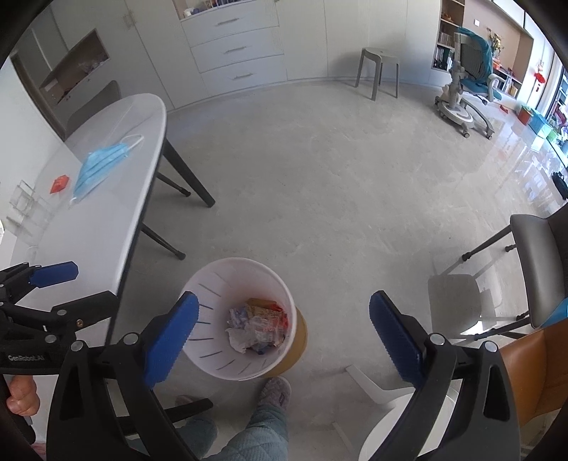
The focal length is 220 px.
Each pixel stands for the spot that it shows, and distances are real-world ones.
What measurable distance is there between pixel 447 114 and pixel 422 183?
0.969 metres

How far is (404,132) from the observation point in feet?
4.294

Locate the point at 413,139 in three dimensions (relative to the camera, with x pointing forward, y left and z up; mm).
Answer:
(1271, -935, 683)

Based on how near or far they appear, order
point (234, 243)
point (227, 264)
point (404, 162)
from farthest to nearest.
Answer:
point (404, 162) → point (234, 243) → point (227, 264)

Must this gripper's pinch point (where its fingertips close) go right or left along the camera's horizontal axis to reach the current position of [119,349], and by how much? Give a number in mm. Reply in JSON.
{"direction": "left", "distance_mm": 64}

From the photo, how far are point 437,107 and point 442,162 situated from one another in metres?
0.879

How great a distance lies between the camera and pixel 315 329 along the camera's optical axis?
2.758 ft

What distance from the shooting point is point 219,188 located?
1.244 meters

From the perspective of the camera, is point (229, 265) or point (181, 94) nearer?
point (229, 265)

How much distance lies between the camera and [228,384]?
0.761 meters

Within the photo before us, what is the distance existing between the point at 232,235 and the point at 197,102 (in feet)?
5.490

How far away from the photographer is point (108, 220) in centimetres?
25.9

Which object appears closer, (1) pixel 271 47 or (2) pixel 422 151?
(2) pixel 422 151

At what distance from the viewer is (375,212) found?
1.048m

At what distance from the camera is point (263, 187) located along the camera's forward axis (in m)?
1.205

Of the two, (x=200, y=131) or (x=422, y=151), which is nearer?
(x=422, y=151)

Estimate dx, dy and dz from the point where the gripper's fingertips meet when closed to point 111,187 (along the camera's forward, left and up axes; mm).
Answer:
(166, 307, 120)

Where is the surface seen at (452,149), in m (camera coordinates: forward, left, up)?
(1.201, -1.283, 0.641)

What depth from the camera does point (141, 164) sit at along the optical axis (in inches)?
11.95

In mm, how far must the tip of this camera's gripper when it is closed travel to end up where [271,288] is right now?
383

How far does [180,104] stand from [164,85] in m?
0.297

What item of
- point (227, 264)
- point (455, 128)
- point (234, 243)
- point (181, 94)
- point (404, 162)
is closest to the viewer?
point (227, 264)

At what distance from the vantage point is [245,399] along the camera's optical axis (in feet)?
2.386

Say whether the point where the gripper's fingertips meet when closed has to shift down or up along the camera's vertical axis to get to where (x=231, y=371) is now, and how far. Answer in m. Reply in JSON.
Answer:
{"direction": "down", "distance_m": 0.248}

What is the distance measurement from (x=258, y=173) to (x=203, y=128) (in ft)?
2.628

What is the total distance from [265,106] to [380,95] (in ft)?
3.422

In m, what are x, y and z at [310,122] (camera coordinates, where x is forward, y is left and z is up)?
(1.431, -0.196, 0.801)
